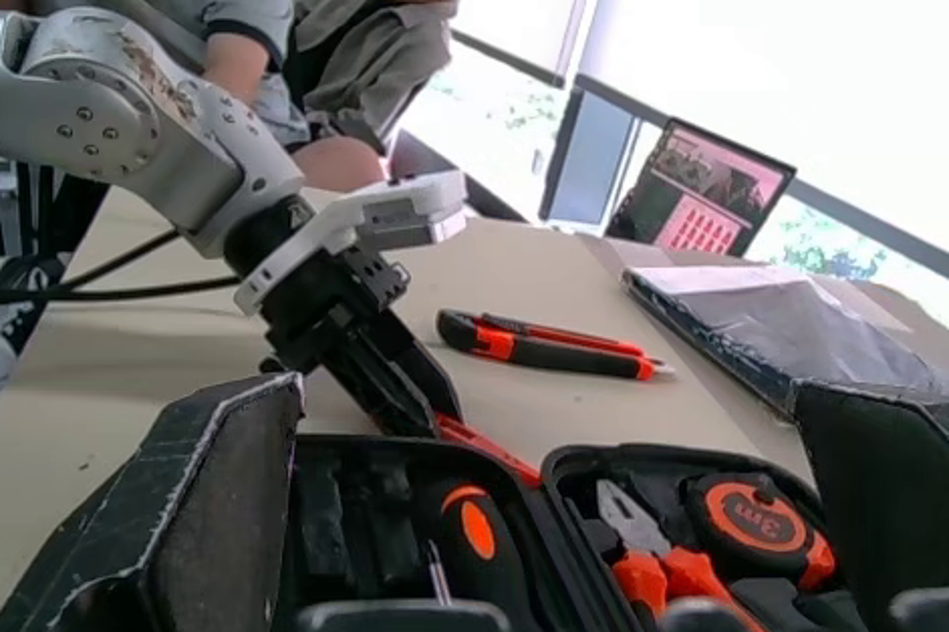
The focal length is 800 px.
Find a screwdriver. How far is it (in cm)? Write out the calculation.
Position in the image: (480, 556)
Edge pixels: (452, 580), (519, 551)
Apparent span = √((519 - 452)² + (580 - 551)²) = 73 px
Real span ≈ 2.7 cm
Distance = focal length · real span / apparent span = 800 · 2.7 / 73 = 29.6 cm
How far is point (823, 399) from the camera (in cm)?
9.5
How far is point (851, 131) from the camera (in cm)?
99.1
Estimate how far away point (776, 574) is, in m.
0.326
